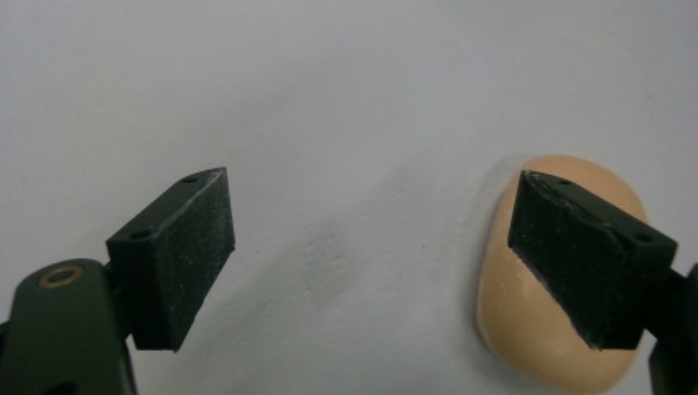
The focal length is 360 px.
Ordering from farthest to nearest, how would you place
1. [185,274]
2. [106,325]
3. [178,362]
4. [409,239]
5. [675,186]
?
[675,186]
[409,239]
[178,362]
[185,274]
[106,325]

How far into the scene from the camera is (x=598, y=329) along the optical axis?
2.82 inches

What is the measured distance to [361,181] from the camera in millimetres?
160

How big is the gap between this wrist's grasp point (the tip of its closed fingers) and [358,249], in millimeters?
48

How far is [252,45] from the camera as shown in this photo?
0.186m

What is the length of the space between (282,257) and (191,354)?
0.047 meters

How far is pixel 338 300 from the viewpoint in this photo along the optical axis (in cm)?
14.0

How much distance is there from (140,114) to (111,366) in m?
0.147

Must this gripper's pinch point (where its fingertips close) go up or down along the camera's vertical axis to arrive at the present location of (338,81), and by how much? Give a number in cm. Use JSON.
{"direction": "up", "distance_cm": 5.4}

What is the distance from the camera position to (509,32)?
8.00 inches

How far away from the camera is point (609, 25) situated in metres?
0.212

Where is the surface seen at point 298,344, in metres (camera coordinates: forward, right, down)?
(0.132, -0.019, 0.054)

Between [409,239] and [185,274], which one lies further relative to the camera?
[409,239]

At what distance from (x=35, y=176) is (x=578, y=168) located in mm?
229

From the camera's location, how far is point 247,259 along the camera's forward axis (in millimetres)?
143

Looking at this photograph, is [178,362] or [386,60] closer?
[178,362]

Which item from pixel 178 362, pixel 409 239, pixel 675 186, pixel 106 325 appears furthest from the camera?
pixel 675 186

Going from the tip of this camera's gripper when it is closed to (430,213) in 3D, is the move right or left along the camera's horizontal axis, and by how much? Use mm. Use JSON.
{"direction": "right", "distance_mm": 31}

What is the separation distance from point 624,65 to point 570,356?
0.174 metres

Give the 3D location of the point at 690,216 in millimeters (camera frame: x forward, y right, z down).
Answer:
(166, 159, 9)

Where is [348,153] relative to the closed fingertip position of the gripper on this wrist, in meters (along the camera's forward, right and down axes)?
(0.058, -0.005, -0.016)

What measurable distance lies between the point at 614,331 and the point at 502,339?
0.189 feet

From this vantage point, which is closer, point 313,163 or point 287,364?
point 287,364

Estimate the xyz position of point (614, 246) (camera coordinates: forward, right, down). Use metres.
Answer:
(0.068, 0.051, 0.009)

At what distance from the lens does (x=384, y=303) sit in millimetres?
140

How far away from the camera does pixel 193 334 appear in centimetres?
13.1

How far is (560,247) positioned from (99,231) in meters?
0.162
